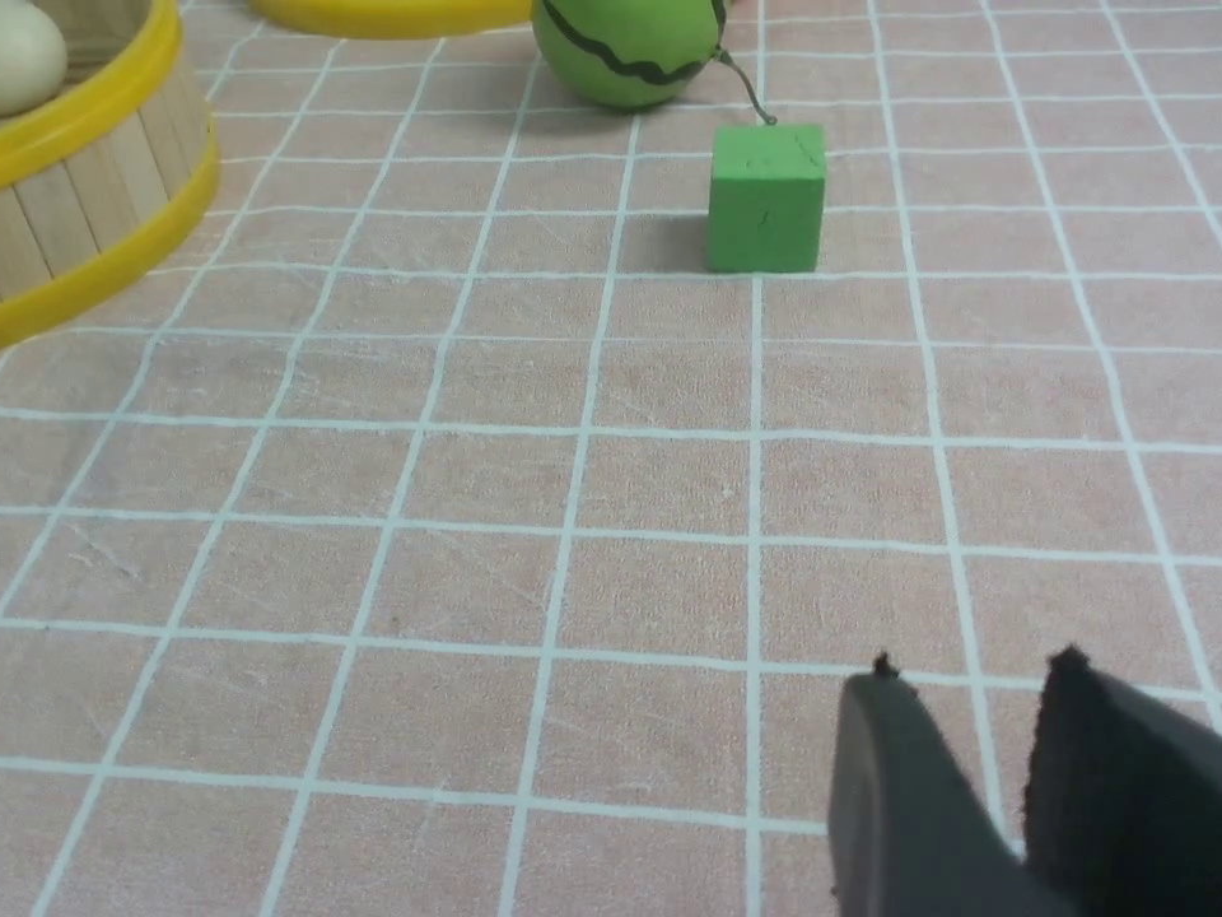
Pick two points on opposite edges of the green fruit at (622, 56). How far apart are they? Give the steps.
Physical size ≈ 7.0 cm
Endpoints: (541, 56), (719, 56)
Size in pixels = 719 − 541 = 178 px
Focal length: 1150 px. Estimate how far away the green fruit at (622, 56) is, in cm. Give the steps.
Depth = focal length × physical size / size in pixels = 1150 × 7.0 / 178 = 45.2 cm
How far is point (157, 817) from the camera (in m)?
0.256
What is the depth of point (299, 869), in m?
0.244
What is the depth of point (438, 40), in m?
0.551
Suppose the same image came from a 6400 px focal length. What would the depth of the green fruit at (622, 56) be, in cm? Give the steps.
Depth = focal length × physical size / size in pixels = 6400 × 7.0 / 178 = 251.7 cm
